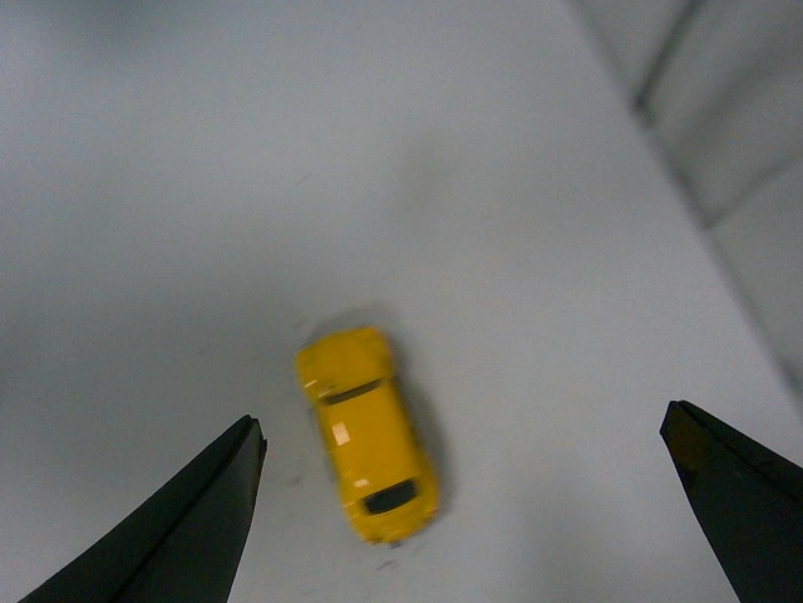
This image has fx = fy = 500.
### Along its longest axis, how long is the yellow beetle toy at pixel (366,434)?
Best guess, 10.7 cm.

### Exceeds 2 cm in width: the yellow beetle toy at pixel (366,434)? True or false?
True

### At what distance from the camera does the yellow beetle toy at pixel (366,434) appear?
Close to 24.4 cm.

